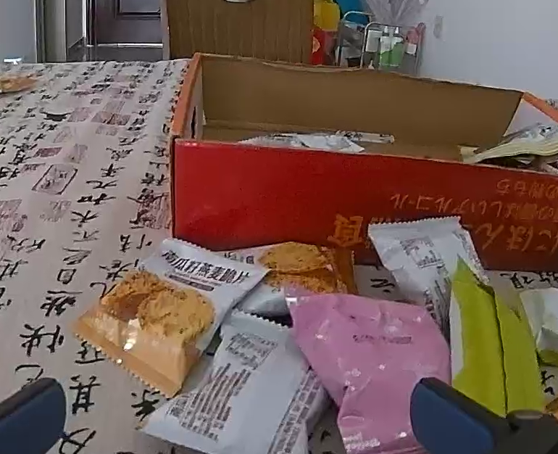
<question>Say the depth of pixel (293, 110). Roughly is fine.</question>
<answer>About 19 in.</answer>
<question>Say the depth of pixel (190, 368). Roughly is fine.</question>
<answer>About 9 in.</answer>
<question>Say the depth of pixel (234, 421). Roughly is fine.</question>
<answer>About 7 in.</answer>
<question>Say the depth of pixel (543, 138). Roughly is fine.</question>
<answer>About 12 in.</answer>
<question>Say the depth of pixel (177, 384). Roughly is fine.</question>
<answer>About 8 in.</answer>
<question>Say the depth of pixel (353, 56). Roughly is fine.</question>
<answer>About 89 in.</answer>
